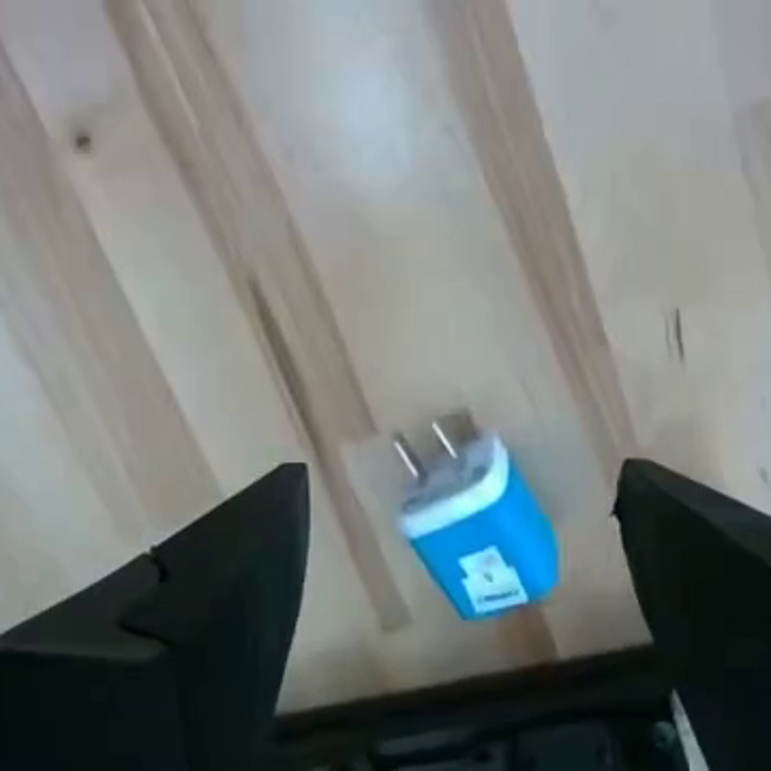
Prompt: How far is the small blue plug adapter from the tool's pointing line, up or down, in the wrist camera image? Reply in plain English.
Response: Shift 46 mm down to line up.

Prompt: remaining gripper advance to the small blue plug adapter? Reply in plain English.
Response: The small blue plug adapter is 65 mm ahead.

